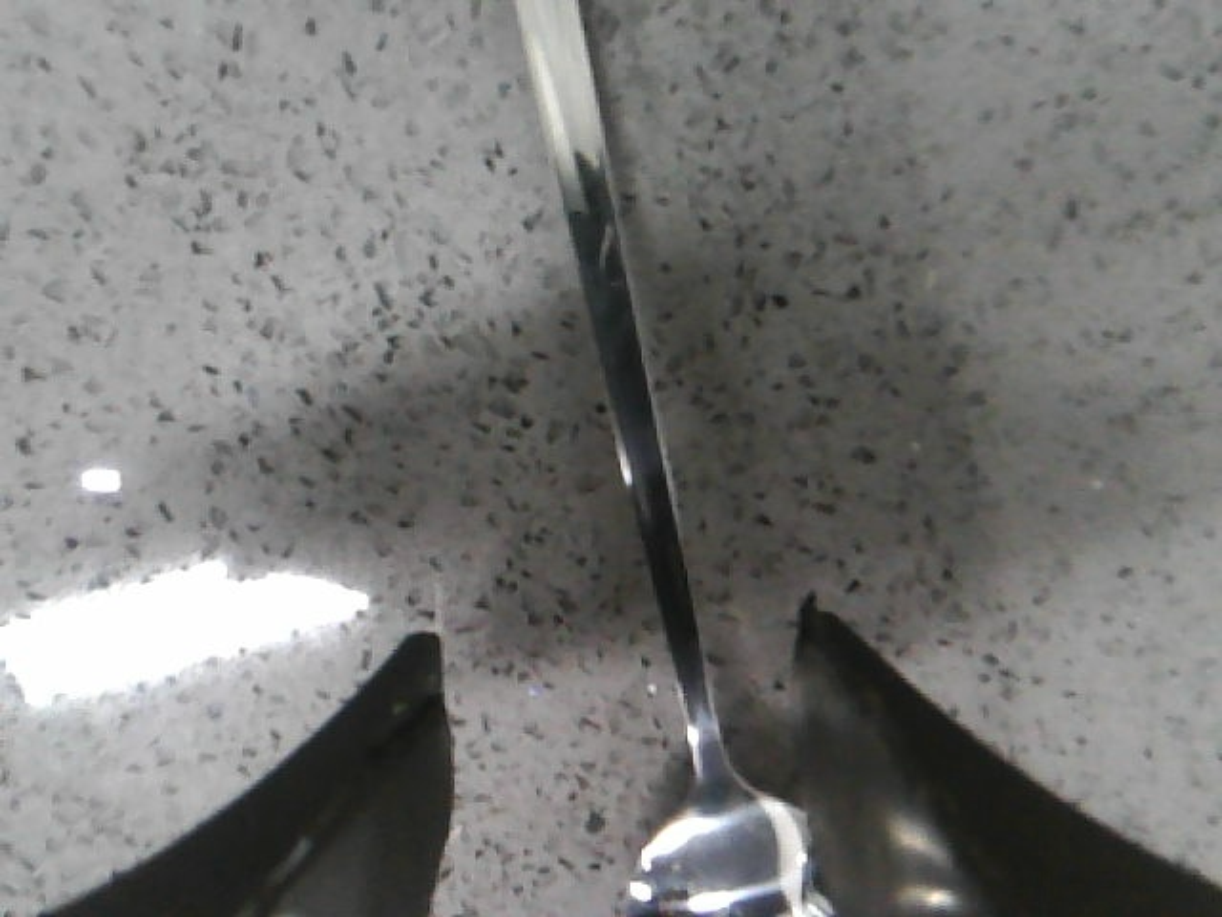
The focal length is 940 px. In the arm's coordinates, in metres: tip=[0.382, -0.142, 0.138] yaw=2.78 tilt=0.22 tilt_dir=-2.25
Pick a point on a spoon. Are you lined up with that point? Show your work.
Spoon: at (732, 854)
Going straight down, the gripper lands at: (613, 614)
Error right in the picture: about 0.018 m
Error up in the picture: about -0.042 m
Picture right, in the arm's axes = (cos(yaw), sin(yaw)) = (cos(2.78), sin(2.78)) = (-0.935, 0.354)
Picture up, in the arm's axes = (-sin(yaw), cos(yaw)) = (-0.354, -0.935)
Move = error right * picture right + error up * picture up = 0.018 * (-0.935, 0.354) + (-0.042) * (-0.354, -0.935) = (-0.002, 0.046) m
Goal = tip + move = (0.382, -0.142) + (-0.002, 0.046) = (0.380, -0.096) m
Distance to move = sqrt((-0.002)^2 + 0.046^2) = 0.046 m
Lined up (within 0.02 m)? 0.046 >= 0.02, so no
